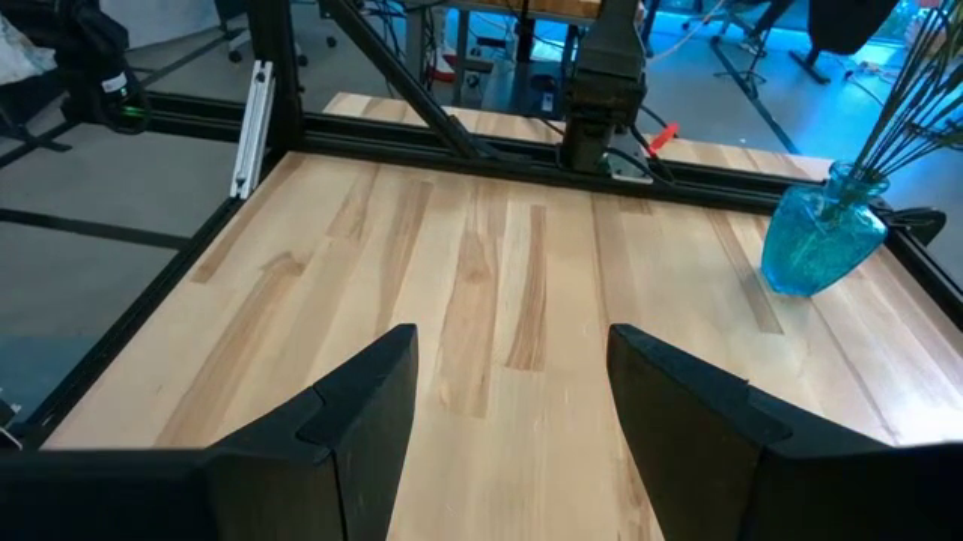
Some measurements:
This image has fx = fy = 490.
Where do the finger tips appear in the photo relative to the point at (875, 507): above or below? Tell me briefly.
The finger tips appear above the point at (875, 507) in the photo.
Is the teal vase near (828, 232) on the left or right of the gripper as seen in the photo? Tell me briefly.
The teal vase near (828, 232) lies to the gripper's right.
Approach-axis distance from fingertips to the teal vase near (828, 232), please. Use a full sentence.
The forward distance from the fingertips along the approach axis to the teal vase near (828, 232) is 0.318 meters.
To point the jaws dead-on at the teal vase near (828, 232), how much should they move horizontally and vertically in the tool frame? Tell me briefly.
You'd move 0.300 meters to the right and 0.068 meters down.
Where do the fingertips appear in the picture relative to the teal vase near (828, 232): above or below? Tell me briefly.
In the picture, the fingertips are below the teal vase near (828, 232).
